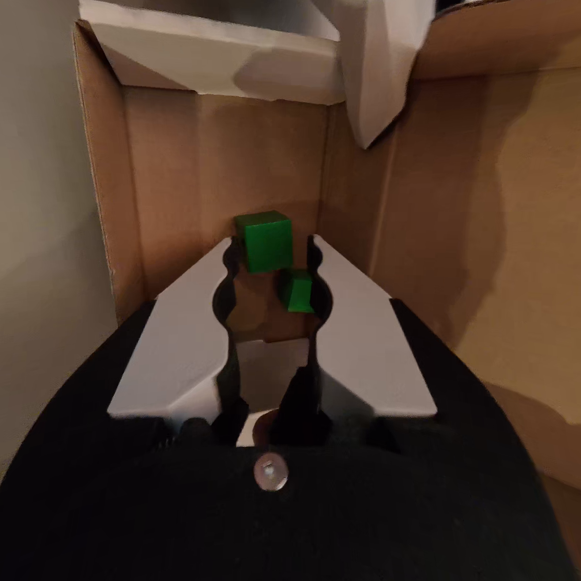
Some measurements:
I need to know which is nearer the camera, the spot at pixel 199,407 or the spot at pixel 510,367. Answer in JSON. Answer: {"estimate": "spot at pixel 199,407"}
Tell me which of the spot at pixel 44,115 and the spot at pixel 311,559 sits nearer to the lens. Answer in JSON. Answer: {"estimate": "spot at pixel 311,559"}
Distance between the spot at pixel 411,41 and the spot at pixel 311,559 please
In cm, please. Answer in JSON. Answer: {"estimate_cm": 12}
distance from camera to the spot at pixel 411,41 in cm? Answer in JSON. Answer: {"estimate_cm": 8}
What's the straight distance from the spot at pixel 199,407 over to the spot at pixel 476,317 in cm? Answer in JSON. Answer: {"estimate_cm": 11}
Which of the two, the spot at pixel 476,317 or the spot at pixel 3,385, is further from the camera? Answer in JSON. Answer: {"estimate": "spot at pixel 3,385"}
